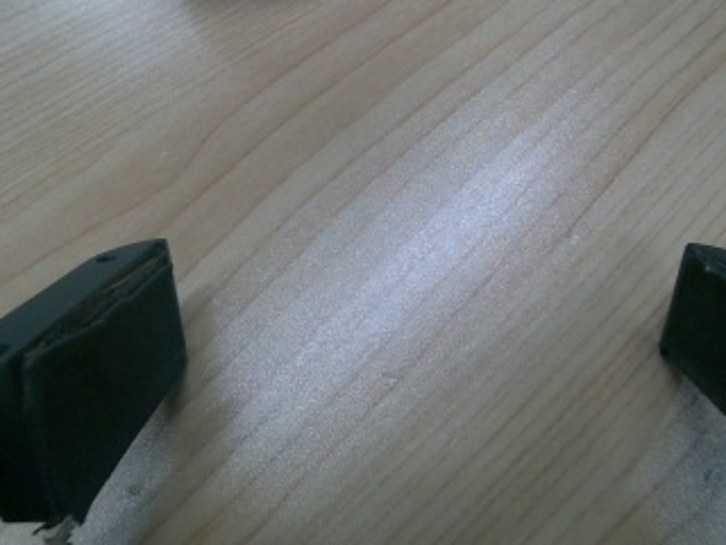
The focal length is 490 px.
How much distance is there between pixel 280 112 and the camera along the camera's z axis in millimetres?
121

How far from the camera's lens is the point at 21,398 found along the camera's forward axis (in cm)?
5.7

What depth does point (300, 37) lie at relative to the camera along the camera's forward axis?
0.426 feet

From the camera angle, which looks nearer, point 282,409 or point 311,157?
point 282,409

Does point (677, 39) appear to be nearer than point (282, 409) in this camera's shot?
No

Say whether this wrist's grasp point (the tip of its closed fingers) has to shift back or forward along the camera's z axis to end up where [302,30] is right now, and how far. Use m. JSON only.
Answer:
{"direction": "forward", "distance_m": 0.020}

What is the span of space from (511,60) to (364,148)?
0.05 m

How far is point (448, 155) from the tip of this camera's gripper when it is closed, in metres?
0.03

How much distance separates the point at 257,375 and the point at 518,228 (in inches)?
2.49

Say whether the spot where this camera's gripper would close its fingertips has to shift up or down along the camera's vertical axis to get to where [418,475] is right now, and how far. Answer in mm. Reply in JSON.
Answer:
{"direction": "down", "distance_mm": 35}

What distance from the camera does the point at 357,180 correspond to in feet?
0.37

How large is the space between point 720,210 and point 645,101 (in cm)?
3.3

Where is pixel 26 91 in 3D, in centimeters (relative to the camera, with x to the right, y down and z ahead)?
(-8.2, -4.4, 12.5)

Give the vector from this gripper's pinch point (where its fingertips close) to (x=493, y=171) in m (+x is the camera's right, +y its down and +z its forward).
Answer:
(0.014, -0.026, 0.002)

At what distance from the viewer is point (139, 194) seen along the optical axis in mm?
113

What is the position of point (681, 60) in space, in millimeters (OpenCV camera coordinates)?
(85, -56, 125)

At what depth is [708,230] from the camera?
0.11 meters

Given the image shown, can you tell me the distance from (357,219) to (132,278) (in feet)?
0.16

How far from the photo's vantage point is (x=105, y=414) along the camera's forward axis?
2.71 inches

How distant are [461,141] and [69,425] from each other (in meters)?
0.10

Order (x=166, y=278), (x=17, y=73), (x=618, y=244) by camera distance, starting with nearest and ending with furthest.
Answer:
(x=166, y=278)
(x=618, y=244)
(x=17, y=73)

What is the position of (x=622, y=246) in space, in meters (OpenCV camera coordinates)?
(0.057, -0.006, 0.105)

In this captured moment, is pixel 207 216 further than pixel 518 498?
Yes

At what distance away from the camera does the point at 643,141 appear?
11.6 cm

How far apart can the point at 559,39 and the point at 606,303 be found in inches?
2.92

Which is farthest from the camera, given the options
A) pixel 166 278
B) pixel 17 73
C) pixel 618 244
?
pixel 17 73

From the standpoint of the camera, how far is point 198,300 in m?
0.10
